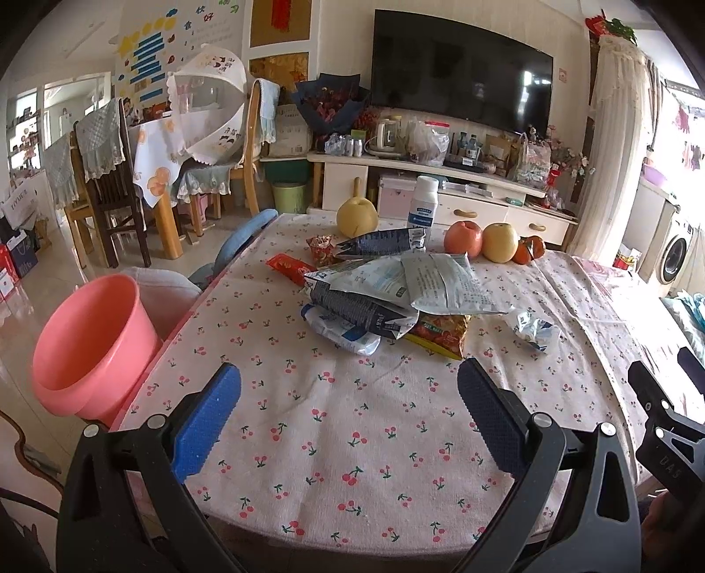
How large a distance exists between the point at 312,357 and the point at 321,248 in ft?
0.670

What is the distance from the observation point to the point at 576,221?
1.319 metres

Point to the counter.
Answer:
(353,441)

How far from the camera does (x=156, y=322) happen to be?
0.372 meters

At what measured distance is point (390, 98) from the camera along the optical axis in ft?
4.330

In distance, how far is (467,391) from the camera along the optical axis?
0.097 m

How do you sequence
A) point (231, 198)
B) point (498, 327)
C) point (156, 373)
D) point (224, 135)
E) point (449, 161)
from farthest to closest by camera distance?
point (231, 198)
point (449, 161)
point (224, 135)
point (498, 327)
point (156, 373)

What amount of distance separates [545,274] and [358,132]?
133.0cm

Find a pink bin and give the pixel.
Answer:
(88, 344)

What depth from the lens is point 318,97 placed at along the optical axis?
125.0 cm

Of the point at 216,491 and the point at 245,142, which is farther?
the point at 245,142

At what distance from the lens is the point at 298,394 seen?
0.806 feet

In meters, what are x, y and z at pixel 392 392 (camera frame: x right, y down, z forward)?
(0.043, 0.104, 0.252)

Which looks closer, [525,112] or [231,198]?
[525,112]

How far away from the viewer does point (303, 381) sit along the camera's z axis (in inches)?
10.17

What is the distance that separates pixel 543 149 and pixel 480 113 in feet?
1.491

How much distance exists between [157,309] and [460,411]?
0.456 m

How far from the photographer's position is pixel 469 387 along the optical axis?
0.095 m

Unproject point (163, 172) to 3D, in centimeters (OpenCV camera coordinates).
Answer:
(-90.5, -56.7, 100.7)
